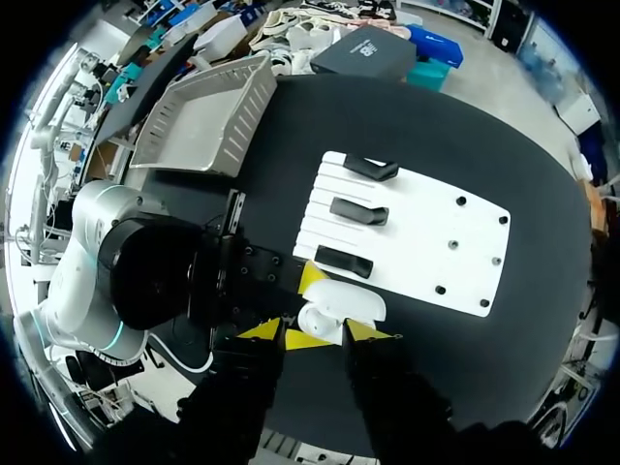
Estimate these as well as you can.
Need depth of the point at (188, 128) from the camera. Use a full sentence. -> Measured from the camera, the point at (188, 128) is 367 millimeters away.
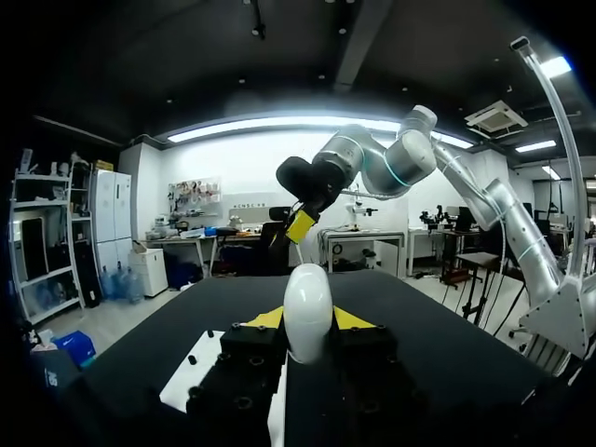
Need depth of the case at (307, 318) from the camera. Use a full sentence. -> Measured from the camera, the case at (307, 318) is 88 millimeters away.
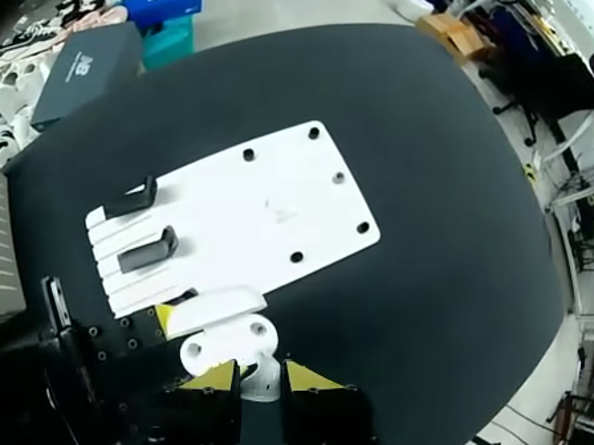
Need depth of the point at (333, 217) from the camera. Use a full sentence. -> Measured from the camera, the point at (333, 217) is 298 millimeters away.
